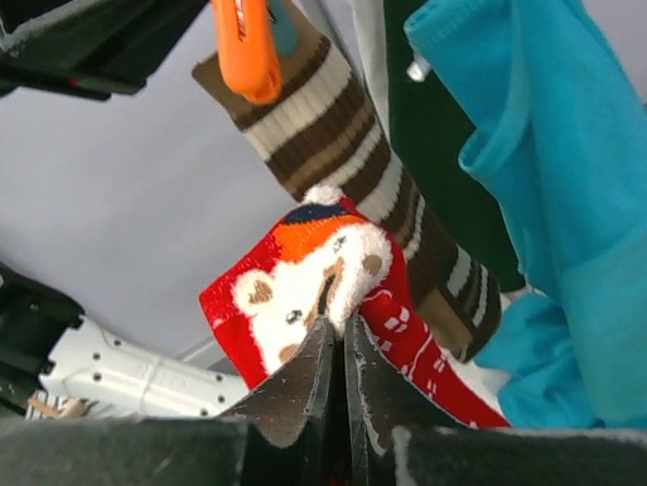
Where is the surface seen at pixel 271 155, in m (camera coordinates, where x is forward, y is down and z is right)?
(0.251, -0.043, -0.025)

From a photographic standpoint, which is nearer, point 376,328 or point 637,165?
point 376,328

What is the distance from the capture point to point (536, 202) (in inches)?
11.07

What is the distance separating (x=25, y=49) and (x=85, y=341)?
1.173 ft

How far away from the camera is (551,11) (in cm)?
18.9

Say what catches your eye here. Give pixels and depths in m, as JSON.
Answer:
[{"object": "clipped brown sock", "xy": [331, 142], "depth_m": 0.252}, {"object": "red sock", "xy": [289, 283], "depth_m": 0.163}]

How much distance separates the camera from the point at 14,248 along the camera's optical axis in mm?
657

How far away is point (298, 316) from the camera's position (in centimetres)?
15.7

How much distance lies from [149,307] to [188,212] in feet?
0.564

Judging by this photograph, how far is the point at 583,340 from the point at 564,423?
20.3 cm

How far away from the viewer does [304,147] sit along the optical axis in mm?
249

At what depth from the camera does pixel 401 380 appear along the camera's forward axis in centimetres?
9.3

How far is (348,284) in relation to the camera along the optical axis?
152mm

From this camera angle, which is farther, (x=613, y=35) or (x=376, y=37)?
(x=613, y=35)

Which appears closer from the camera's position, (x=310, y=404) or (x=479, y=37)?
(x=310, y=404)

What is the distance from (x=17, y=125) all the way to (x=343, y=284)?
571mm

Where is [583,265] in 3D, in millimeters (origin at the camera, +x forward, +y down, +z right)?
(248, 12, 135)

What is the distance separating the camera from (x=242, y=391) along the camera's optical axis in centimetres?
46.9
